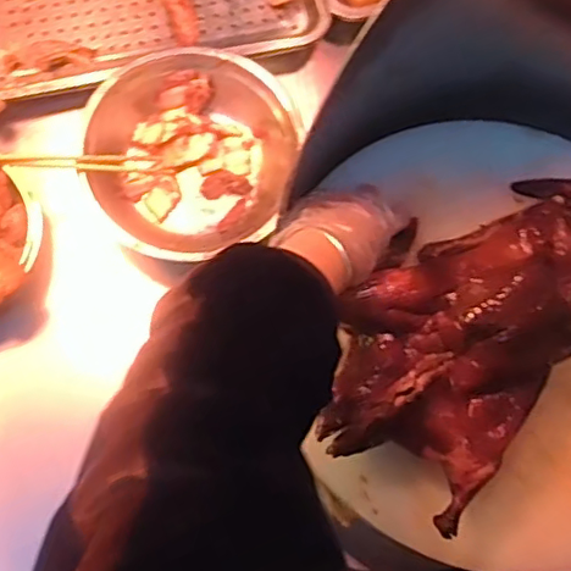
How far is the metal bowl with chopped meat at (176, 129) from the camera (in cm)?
70.3
